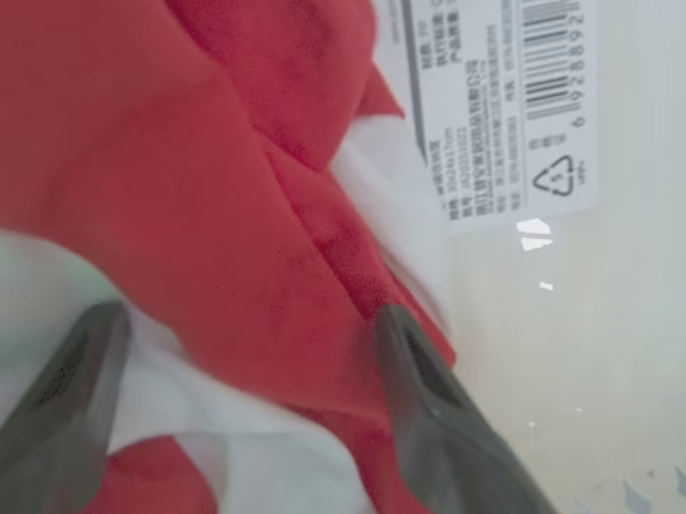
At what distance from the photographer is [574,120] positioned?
0.485 feet

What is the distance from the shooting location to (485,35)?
13.6 centimetres

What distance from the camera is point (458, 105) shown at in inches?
5.46

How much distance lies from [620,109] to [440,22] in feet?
0.157

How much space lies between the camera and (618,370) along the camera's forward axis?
157 millimetres

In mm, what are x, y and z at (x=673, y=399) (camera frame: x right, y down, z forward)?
(76, 33, 153)

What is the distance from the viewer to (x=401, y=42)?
0.130m

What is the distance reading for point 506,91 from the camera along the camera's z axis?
0.141 m

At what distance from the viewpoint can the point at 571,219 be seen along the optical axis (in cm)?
15.5

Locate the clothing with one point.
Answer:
(228, 223)

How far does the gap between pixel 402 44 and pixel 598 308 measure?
0.266 feet

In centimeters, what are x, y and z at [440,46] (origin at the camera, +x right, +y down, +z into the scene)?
(1.9, -4.3, 13.3)

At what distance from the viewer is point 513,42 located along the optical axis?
0.139 meters
